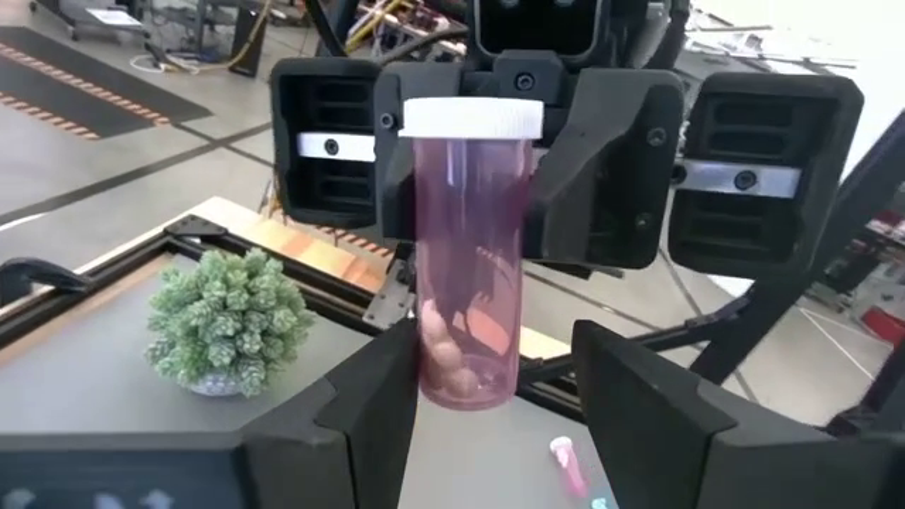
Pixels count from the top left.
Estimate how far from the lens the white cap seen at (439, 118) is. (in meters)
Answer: 0.081 m.
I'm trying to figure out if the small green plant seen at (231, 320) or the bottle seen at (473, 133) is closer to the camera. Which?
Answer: Looks like the bottle.
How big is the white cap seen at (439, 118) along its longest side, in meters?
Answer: Around 0.026 m, longest side.
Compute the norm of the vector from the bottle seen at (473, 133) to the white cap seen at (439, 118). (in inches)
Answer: That's roughly 0.3 in.
